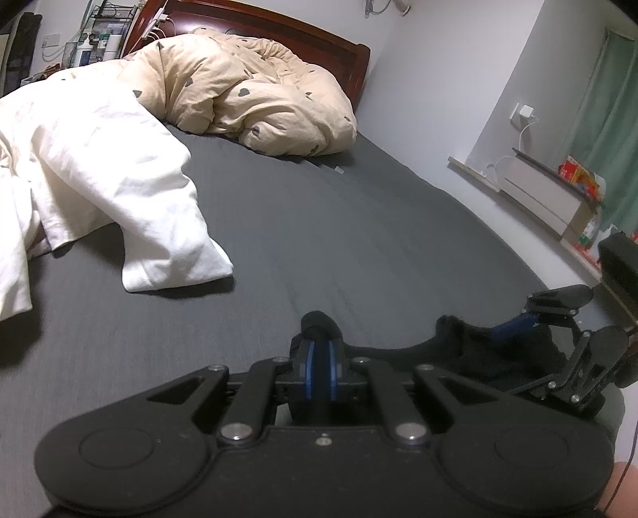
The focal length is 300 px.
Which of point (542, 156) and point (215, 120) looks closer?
point (215, 120)

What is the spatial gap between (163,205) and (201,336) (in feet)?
0.325

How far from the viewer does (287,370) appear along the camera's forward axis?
0.109 metres

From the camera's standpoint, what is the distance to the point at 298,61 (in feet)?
3.146

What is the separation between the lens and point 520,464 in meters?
0.039

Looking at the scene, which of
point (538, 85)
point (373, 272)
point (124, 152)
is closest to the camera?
point (124, 152)

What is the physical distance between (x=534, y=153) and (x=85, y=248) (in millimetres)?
1519

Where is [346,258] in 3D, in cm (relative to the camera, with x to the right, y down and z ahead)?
(2.6, -1.9, 35.5)

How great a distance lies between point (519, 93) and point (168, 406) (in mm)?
1350

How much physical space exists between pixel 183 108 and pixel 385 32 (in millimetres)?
1815

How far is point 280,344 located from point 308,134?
50.5 cm

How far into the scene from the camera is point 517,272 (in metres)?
0.652

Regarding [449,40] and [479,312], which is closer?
[479,312]

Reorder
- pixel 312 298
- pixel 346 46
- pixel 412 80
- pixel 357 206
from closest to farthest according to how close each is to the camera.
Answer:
pixel 312 298
pixel 357 206
pixel 412 80
pixel 346 46

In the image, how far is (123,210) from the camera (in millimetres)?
168

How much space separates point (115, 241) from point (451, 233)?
680mm

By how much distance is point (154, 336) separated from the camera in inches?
6.54

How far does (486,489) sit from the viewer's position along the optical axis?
0.035 metres

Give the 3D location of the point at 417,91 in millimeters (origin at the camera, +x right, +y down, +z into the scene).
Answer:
(481, -947, 1266)

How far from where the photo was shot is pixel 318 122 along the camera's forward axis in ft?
1.910

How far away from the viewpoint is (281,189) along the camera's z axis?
451mm

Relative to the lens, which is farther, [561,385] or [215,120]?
[215,120]

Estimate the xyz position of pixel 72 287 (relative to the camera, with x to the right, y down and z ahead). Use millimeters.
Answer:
(-182, 9, 156)
